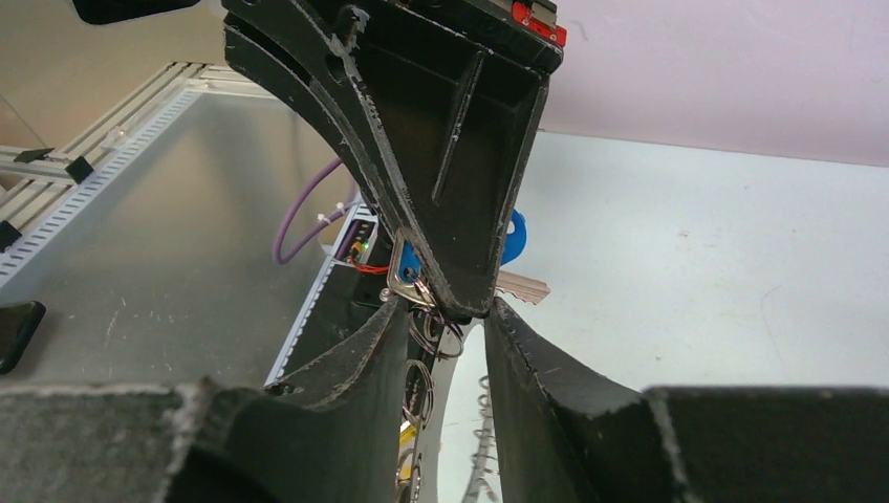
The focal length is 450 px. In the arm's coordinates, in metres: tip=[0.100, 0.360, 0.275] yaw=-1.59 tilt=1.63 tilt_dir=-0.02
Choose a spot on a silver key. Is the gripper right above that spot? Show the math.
Silver key: pixel (526, 288)
Where the gripper would land: (446, 305)
Offset right in the picture ≈ 0.027 m
Offset up in the picture ≈ 0.004 m
Picture right, in the arm's axes = (cos(yaw), sin(yaw)) = (cos(-1.59), sin(-1.59)) = (-0.019, -1.000)
Picture up, in the arm's axes = (-sin(yaw), cos(yaw)) = (1.000, -0.019)
Move = offset right × picture right + offset up × picture up = 0.027 × (-0.019, -1.000) + 0.004 × (1.000, -0.019) = (0.003, -0.027) m
New position = tip + move = (0.100, 0.360) + (0.003, -0.027) = (0.103, 0.333) m
Distance to move = √(0.003² + (-0.027)²) = 0.027 m
Lined up (within 0.02 m)? 0.027 ≥ 0.02, so no
